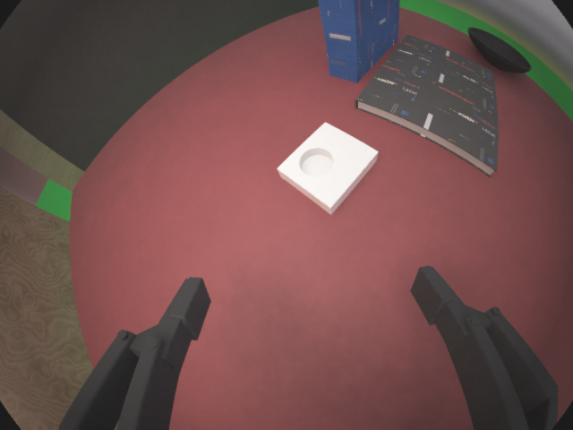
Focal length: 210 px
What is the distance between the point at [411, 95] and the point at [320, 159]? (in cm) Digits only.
12
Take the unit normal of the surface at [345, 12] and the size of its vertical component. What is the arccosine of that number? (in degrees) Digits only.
90
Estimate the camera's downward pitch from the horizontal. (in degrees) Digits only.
65
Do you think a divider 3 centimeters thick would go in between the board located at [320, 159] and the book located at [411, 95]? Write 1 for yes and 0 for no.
1
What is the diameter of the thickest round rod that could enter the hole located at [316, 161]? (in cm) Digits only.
3
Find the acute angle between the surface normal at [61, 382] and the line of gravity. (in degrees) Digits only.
90
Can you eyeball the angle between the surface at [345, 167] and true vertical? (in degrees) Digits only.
90
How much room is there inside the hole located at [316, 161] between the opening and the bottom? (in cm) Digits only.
1
